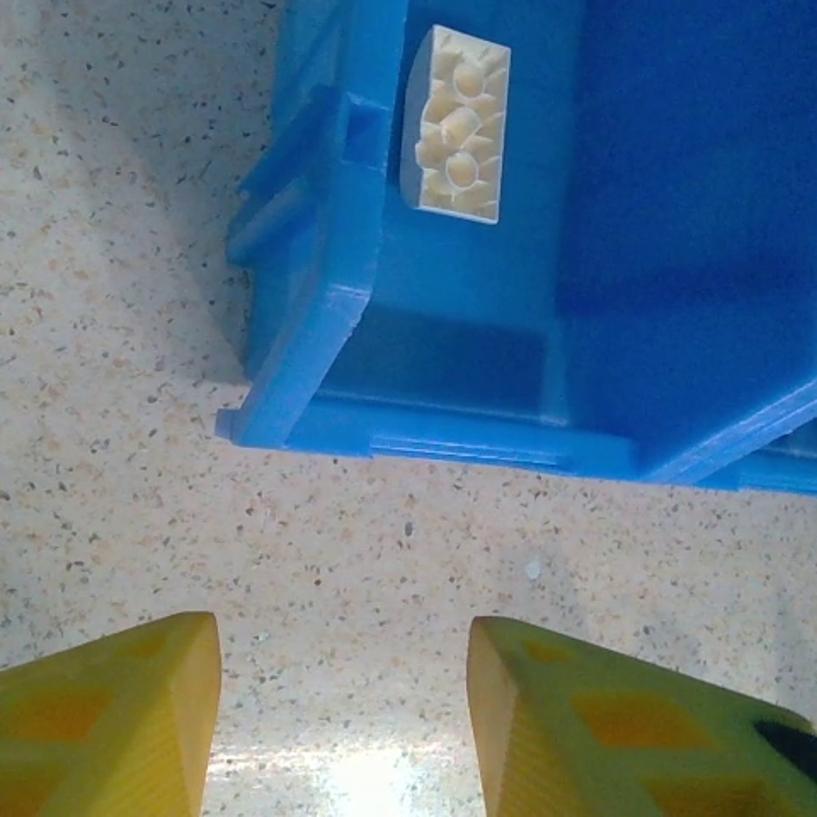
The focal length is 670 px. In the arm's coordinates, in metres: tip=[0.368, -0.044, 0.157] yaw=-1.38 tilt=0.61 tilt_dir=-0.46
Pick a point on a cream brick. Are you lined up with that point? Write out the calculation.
Cream brick: pixel (457, 119)
Where the gripper would land if lowered vertically: (180, 506)
Offset right in the image ≈ 0.091 m
Offset up in the image ≈ 0.136 m
Image right, in the arm's axes = (cos(yaw), sin(yaw)) = (cos(-1.38), sin(-1.38)) = (0.190, -0.982)
Image up, in the arm's axes = (-sin(yaw), cos(yaw)) = (0.982, 0.190)
Move = offset right × image right + offset up × image up = 0.091 × (0.190, -0.982) + 0.136 × (0.982, 0.190) = (0.151, -0.064) m
Target = tip + move = (0.368, -0.044) + (0.151, -0.064) = (0.519, -0.108) m
Length of the move = √(0.151² + (-0.064)²) = 0.164 m
Lined up (within 0.02 m)? 0.164 ≥ 0.02, so no
